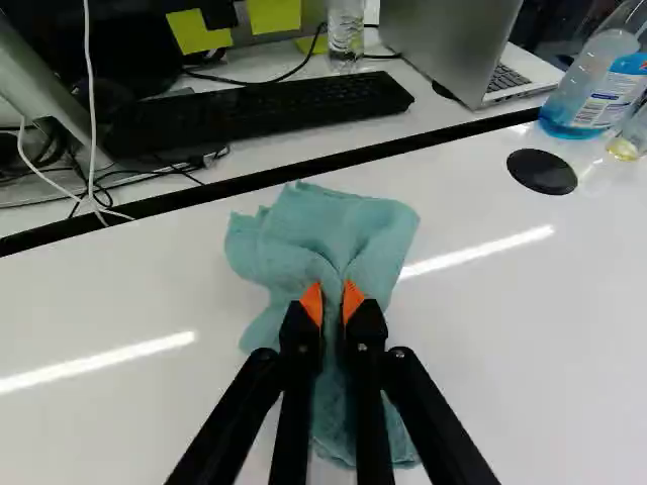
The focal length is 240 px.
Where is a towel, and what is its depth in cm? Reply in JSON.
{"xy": [312, 226], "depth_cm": 19.1}
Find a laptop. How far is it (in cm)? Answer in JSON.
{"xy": [455, 45], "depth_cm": 35.9}
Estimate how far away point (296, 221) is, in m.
0.195
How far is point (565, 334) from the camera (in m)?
0.218
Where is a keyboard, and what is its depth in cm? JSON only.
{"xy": [264, 109], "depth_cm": 34.8}
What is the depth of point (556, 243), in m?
0.268
